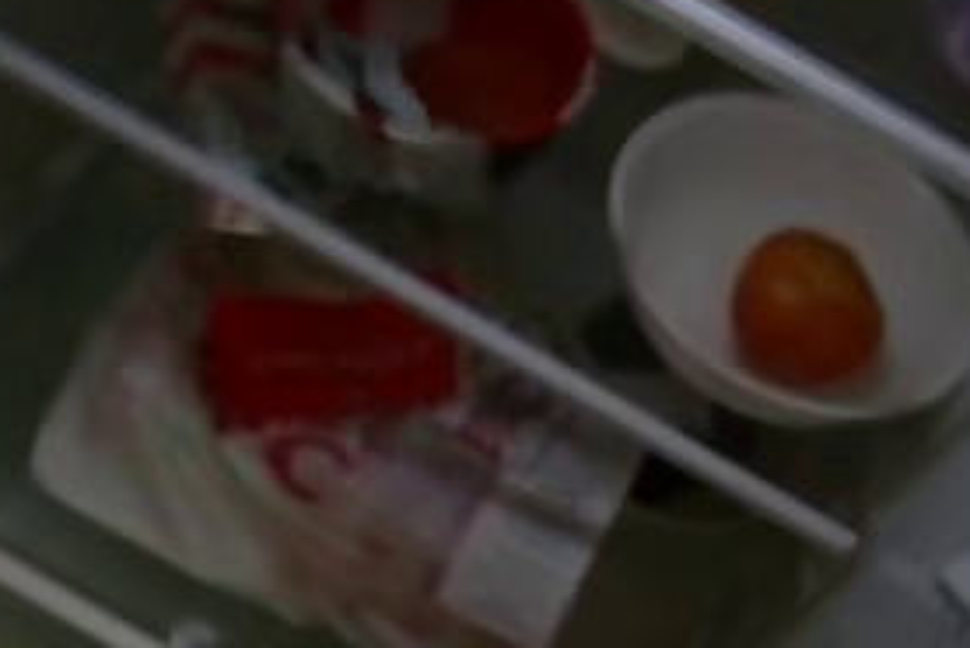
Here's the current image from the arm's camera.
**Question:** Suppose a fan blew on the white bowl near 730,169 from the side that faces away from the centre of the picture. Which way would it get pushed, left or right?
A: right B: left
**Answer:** B

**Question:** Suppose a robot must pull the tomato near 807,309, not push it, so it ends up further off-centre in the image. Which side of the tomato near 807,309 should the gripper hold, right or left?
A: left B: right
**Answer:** B

